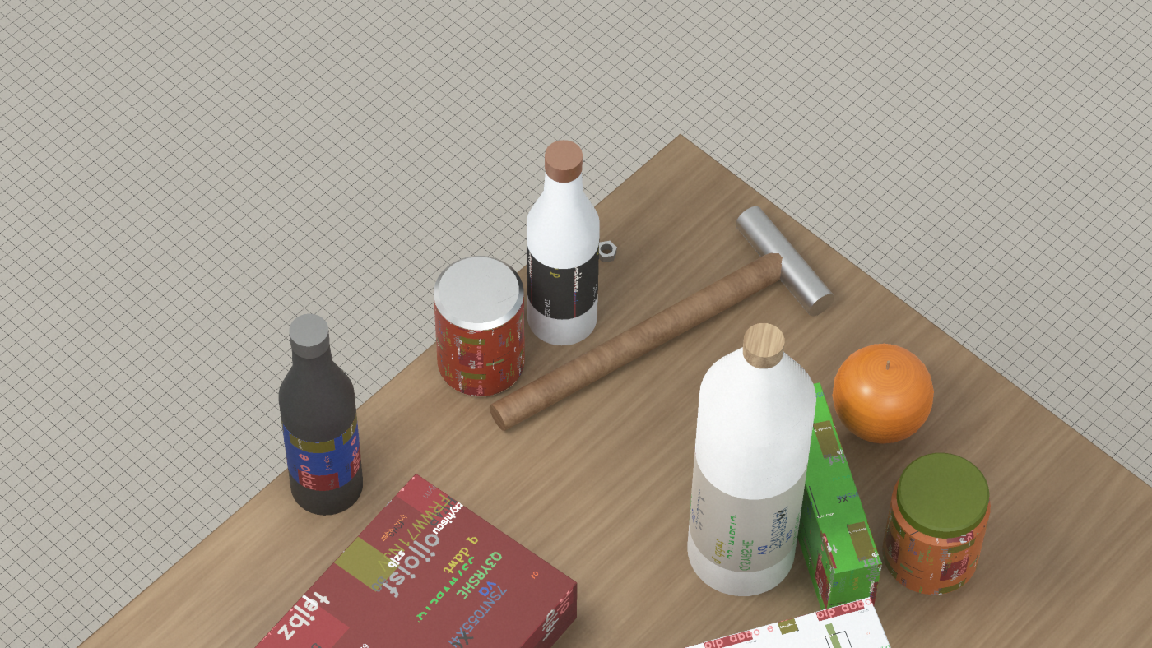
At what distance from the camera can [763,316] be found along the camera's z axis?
260.0 centimetres

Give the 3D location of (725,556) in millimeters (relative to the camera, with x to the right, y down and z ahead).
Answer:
(118, 184, 2400)

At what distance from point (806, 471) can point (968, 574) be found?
15.9 cm

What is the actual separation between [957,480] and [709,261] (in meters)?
0.354

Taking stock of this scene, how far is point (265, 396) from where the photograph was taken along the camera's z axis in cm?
345.3

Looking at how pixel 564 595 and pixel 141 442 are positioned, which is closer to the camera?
pixel 564 595

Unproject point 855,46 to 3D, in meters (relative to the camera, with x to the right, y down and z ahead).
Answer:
(0.345, -0.343, 3.743)

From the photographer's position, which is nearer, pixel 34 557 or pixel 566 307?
pixel 566 307

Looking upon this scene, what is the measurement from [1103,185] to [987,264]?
0.619 feet

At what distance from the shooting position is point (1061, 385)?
3471 millimetres

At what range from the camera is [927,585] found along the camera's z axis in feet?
7.982

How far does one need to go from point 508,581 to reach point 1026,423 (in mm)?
474

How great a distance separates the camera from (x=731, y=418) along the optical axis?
2250mm

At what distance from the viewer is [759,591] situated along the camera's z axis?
8.027ft

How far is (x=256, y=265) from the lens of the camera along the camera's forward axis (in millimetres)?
3553

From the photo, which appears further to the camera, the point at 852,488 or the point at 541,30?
the point at 541,30

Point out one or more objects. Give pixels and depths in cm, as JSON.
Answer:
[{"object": "jar", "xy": [936, 524], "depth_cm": 236.6}, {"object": "nut", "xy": [610, 247], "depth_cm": 263.3}]

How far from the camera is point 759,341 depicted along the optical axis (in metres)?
2.213
